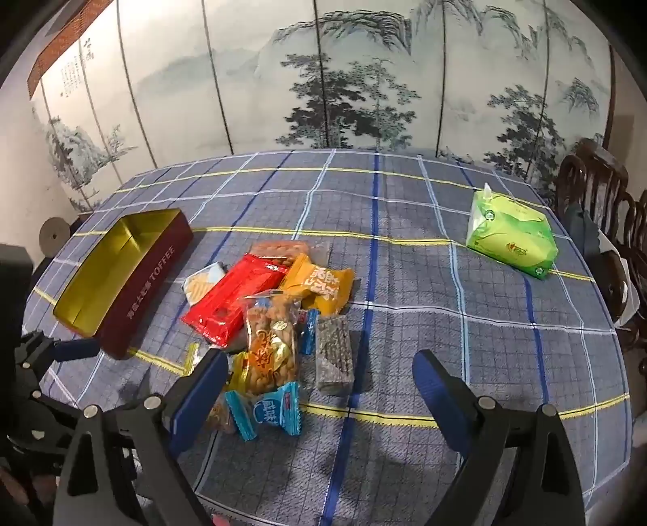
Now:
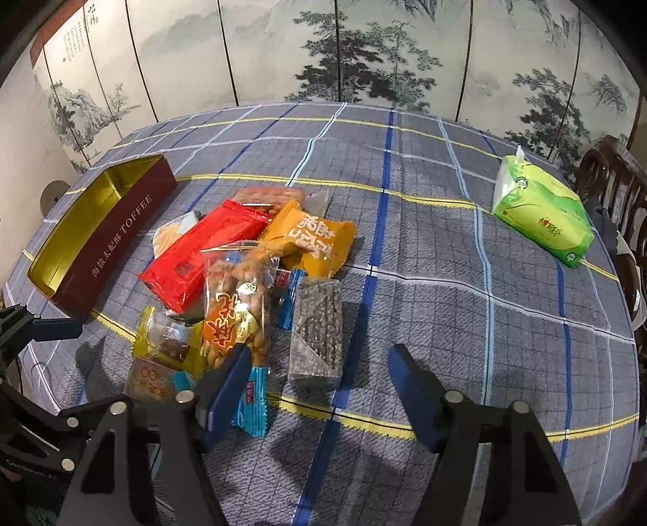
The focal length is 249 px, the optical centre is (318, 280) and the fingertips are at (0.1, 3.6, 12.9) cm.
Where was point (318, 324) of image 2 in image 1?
[334, 347]
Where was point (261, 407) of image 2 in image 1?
[296, 411]
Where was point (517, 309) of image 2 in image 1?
[488, 322]
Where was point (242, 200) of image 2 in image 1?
[259, 254]
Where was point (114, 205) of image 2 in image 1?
[143, 256]
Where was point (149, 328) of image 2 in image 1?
[195, 361]
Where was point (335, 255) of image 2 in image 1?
[340, 296]
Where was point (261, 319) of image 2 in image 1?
[292, 347]
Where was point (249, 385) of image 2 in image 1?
[286, 395]
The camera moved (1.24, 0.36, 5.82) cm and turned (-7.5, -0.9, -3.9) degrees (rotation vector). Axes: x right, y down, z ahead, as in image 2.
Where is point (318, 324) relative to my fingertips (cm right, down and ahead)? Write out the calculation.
Same point in image 1: (334, 347)
Lens distortion: small
With the camera's turn undone = (334, 347) rotated by (7.5, 0.9, 3.9) degrees = (334, 314)
Disparity in x = 334 - 318 = 16 px
Pixels from centre = 334 - 318 = 16 px
Depth = (focal length * move right - pixels from centre * move ahead) / disparity = (249 * 1.24 - 16 * 5.82) / 16 = (308.76 - 93.12) / 16 = 215.64 / 16 = 13.5 cm
Right of the camera = (x - centre x) * depth / focal length = (318 - 318) * 13.5 / 249 = 0.0 cm
Down from the camera = (y - centre y) * depth / focal length = (324 - 280) * 13.5 / 249 = 2.4 cm
From the fingertips = (right, down, depth) - fingertips = (0.0, 2.4, 13.5) - (0.1, 3.6, 12.9) = (-0.1, -1.2, 0.6) cm
Is that point where the fingertips would close? maybe
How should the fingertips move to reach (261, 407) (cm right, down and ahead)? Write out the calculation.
Same point in image 1: (296, 411)
Lens distortion: too large to triangulate
Depth by eye ≈ 12.8 cm
Right of the camera ≈ -3.3 cm
Down from the camera ≈ 7.4 cm
From the fingertips = (right, down, depth) - fingertips = (-3.3, 7.4, 12.8) - (0.1, 3.6, 12.9) = (-3.4, 3.8, -0.1) cm
Is that point where the fingertips would close? no
